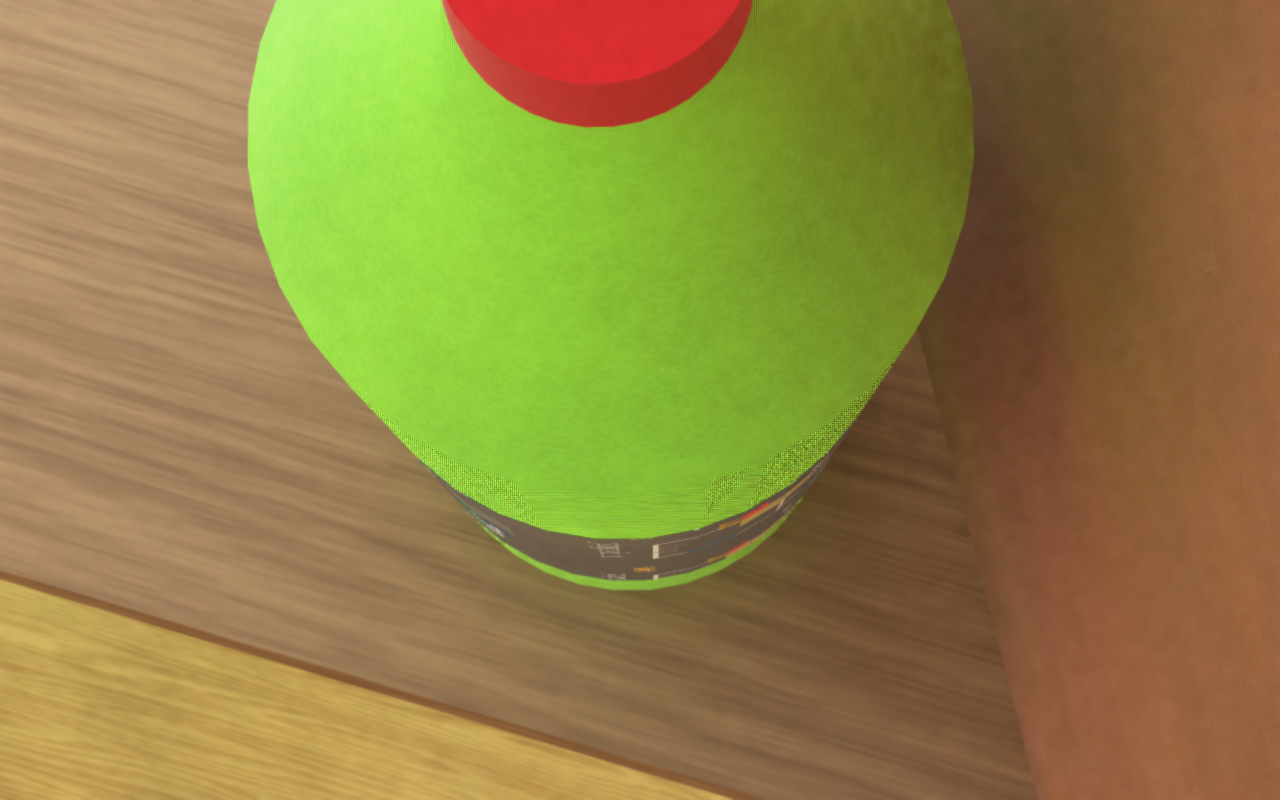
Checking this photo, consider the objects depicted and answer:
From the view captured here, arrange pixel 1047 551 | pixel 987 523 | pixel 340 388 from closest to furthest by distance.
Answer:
pixel 1047 551 < pixel 987 523 < pixel 340 388

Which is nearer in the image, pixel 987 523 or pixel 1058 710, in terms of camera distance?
pixel 1058 710

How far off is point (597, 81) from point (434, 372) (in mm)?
71

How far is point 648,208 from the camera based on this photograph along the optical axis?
0.244m

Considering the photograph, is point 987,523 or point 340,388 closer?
point 987,523

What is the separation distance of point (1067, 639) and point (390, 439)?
0.162 m

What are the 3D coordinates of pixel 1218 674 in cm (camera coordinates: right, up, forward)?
(7.7, -3.7, 32.3)

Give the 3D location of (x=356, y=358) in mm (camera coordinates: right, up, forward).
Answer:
(-33, 5, 284)

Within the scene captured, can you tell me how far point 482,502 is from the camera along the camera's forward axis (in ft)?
1.177

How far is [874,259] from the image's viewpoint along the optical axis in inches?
10.79

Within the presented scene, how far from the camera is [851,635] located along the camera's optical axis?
0.516 metres

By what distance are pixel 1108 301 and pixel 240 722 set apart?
91.9 centimetres

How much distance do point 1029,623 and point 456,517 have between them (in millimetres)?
127

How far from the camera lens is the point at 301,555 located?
1.701 ft

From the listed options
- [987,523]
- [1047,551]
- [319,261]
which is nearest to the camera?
[319,261]

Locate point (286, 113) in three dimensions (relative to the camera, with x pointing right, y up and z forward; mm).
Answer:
(-41, 33, 280)

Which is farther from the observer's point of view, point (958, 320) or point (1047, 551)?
point (958, 320)

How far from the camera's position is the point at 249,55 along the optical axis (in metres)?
0.533

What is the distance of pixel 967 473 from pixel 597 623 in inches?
3.34

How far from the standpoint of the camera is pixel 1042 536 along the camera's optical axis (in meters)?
0.431

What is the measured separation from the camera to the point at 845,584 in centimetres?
51.7

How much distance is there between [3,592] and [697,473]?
38.66 inches

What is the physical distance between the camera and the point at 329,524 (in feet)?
1.704
